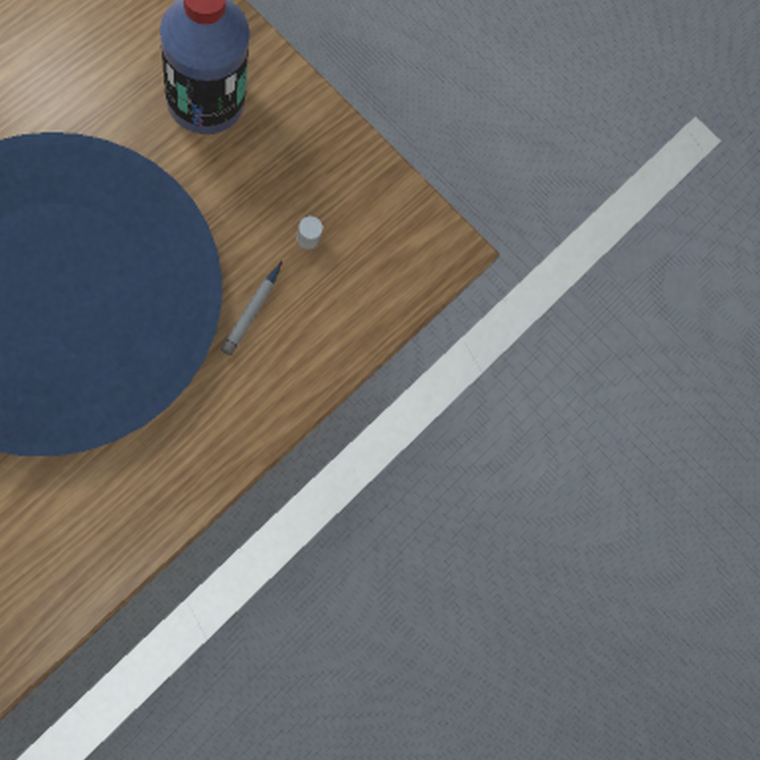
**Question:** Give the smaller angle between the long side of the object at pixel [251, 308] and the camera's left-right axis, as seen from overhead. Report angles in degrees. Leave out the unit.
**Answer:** 62

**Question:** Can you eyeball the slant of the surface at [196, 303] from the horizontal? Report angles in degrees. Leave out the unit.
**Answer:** 15

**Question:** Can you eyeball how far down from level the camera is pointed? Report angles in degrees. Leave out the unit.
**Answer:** 74

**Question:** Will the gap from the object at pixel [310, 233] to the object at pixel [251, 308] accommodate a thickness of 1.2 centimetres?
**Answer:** yes

